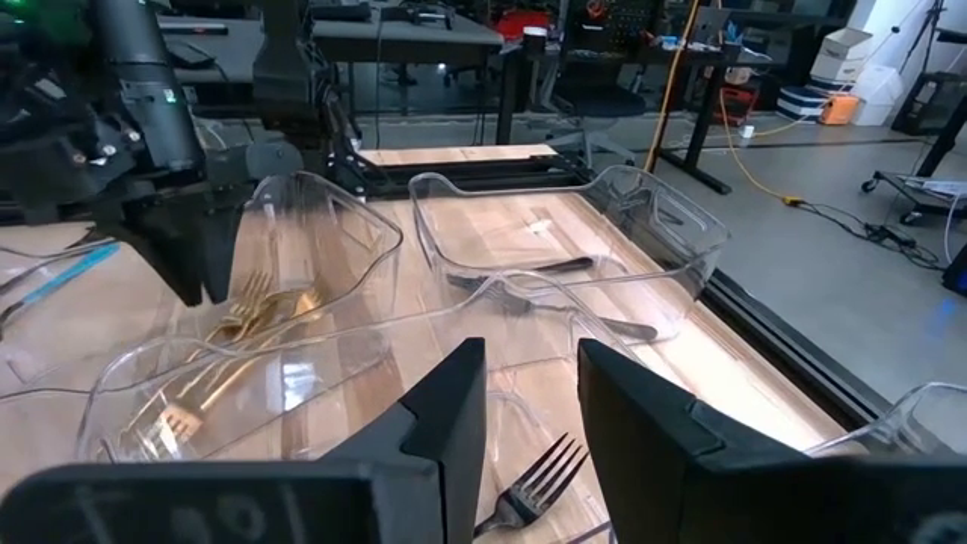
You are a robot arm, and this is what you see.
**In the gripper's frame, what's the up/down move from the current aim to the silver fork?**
Down: 18.0 cm.

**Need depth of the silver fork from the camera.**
31.6 cm.

